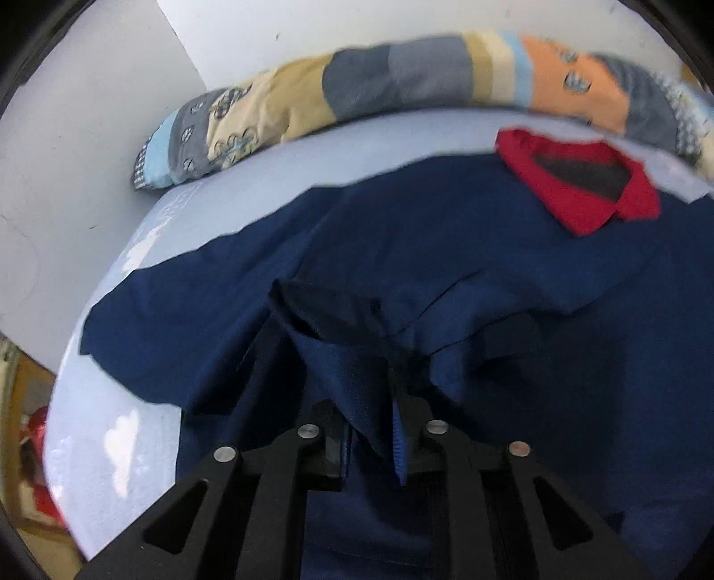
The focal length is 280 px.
Checking: how far is the point at (487, 350) from my camera right now (cm)? Round it.
Answer: 13
The point at (312, 136) and the point at (408, 241): which one is nearer to the camera?
Answer: point at (408, 241)
I need to know: is the point at (219, 131) over 20 centimeters from the camera?
Answer: Yep.
